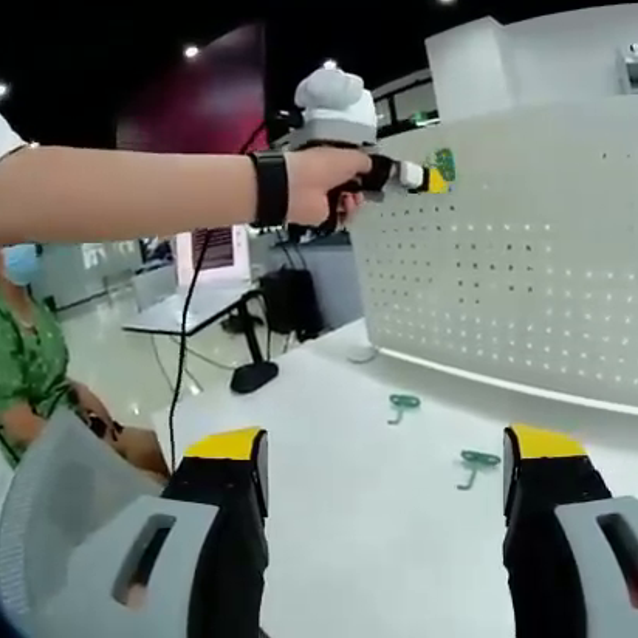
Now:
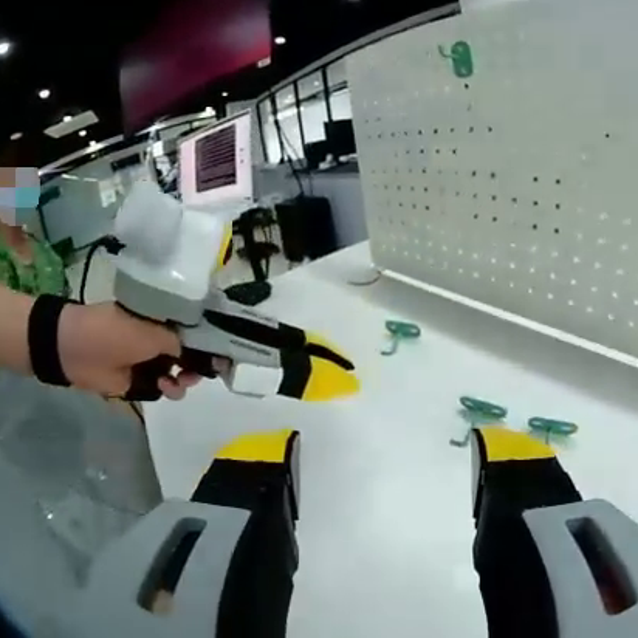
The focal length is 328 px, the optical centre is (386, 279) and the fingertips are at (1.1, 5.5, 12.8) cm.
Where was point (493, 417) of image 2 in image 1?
[490, 465]
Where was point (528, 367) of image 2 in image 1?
[519, 421]
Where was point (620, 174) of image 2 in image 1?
[596, 236]
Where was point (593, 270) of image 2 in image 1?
[583, 320]
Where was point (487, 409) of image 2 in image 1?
[484, 459]
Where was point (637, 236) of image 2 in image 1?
[618, 286]
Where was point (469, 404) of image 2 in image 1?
[469, 457]
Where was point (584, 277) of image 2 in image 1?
[570, 331]
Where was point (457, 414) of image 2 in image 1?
[459, 465]
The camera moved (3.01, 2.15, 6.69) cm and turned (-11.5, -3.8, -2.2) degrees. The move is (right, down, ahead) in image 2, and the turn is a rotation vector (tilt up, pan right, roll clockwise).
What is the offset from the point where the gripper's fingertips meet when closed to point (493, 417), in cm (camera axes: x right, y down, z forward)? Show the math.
Same point in image 1: (490, 465)
Lens distortion: too large to triangulate
Depth ≈ 26.0 cm
Right of the camera ≈ 9.5 cm
Down from the camera ≈ 12.1 cm
From the fingertips = (right, down, depth) - fingertips = (9.5, 12.1, 26.0) - (1.1, 5.5, 12.8) = (8.4, 6.6, 13.2) cm
Between the fingers? no
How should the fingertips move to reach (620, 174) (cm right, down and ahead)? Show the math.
Same point in image 1: (596, 236)
Lens distortion: too large to triangulate
Depth ≈ 22.9 cm
Right of the camera ≈ 21.1 cm
Down from the camera ≈ -9.5 cm
From the fingertips = (right, down, depth) - fingertips = (21.1, -9.5, 22.9) - (1.1, 5.5, 12.8) = (20.0, -15.0, 10.1) cm
Between the fingers? no
